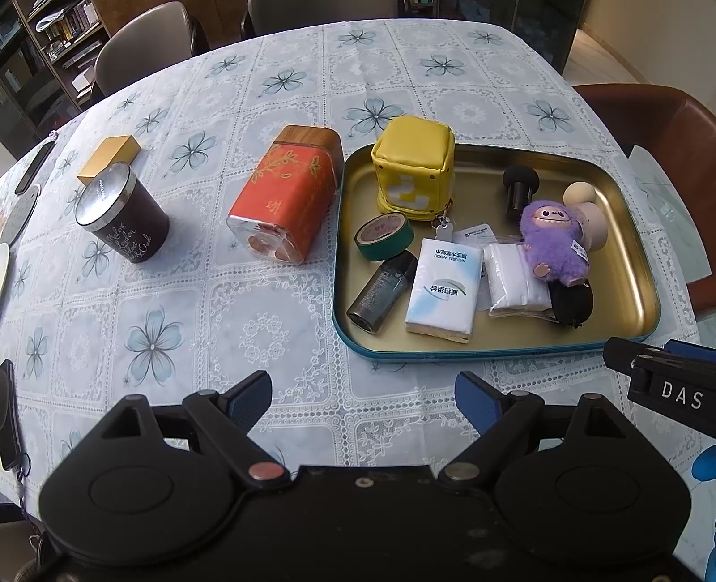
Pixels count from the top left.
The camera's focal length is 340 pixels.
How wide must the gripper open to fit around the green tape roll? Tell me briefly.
Close to 4.6 centimeters.
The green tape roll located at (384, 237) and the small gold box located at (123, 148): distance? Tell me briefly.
approx 43.1 centimeters
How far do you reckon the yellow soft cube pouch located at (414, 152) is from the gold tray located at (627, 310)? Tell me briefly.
About 25.7 centimeters apart.
